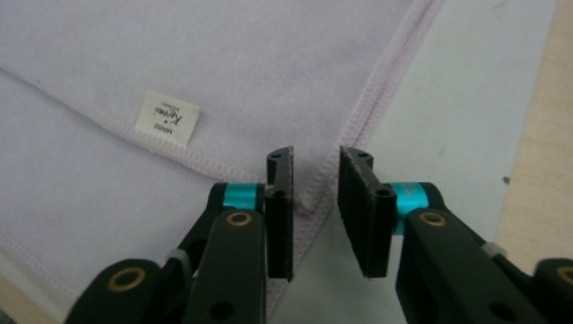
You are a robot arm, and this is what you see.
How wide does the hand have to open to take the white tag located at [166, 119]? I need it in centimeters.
Approximately 1.9 cm.

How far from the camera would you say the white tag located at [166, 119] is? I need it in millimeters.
Depth: 125 mm.

